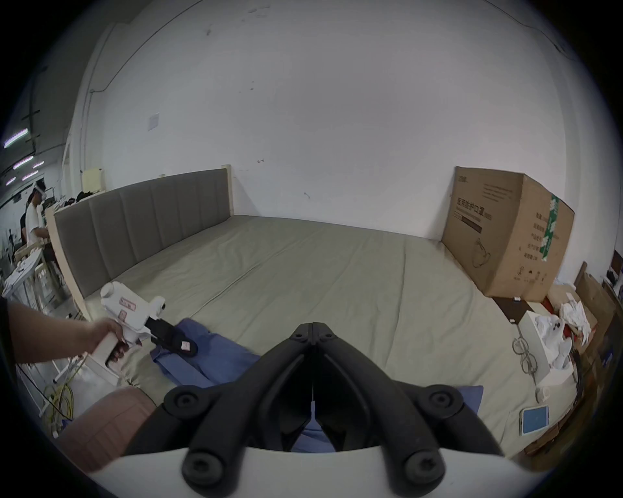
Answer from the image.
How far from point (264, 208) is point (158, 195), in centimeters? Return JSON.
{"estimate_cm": 72.9}

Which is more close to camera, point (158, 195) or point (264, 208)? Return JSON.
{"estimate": "point (158, 195)"}

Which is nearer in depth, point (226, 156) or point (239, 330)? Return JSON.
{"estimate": "point (239, 330)"}

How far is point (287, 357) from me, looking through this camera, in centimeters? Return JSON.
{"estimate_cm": 7.4}

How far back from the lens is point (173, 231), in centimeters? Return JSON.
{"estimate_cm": 80.1}

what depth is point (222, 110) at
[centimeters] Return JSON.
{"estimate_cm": 101.5}

